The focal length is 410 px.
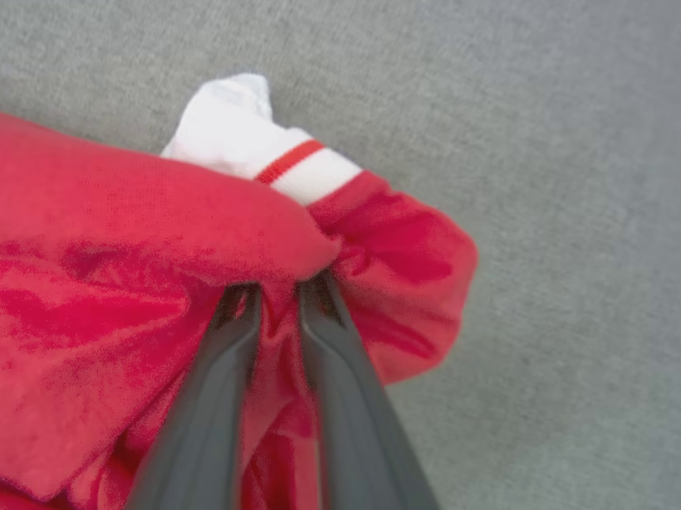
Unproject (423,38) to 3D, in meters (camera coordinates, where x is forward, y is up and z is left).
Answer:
(0.157, 0.082, -0.031)

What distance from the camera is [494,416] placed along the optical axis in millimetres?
164

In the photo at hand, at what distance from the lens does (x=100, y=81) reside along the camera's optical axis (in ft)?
0.423

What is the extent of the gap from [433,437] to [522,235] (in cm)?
8.3

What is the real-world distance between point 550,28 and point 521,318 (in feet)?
0.380

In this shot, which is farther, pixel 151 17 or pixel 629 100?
pixel 629 100

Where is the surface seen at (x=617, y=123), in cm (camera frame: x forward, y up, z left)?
(17.7, 5.4, -11.1)

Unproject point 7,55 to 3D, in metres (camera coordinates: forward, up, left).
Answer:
(0.122, 0.071, 0.117)

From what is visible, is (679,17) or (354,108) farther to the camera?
(679,17)

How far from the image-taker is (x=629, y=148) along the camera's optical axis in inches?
7.01

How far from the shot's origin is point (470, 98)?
0.161 m

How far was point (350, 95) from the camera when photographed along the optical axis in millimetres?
149

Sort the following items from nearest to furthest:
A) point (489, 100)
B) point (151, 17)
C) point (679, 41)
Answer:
point (151, 17) → point (489, 100) → point (679, 41)

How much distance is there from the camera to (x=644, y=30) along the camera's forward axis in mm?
183

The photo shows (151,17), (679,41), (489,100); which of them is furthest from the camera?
(679,41)

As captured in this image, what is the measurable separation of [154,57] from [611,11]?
187 millimetres

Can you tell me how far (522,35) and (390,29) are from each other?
5.5cm

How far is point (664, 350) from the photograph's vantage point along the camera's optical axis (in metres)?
0.182

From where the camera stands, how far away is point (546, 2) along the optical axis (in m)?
0.171

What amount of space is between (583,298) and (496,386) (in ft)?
0.160

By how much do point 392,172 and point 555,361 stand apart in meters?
0.096

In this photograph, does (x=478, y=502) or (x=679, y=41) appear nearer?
(x=478, y=502)

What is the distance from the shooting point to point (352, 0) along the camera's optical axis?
15.1 centimetres
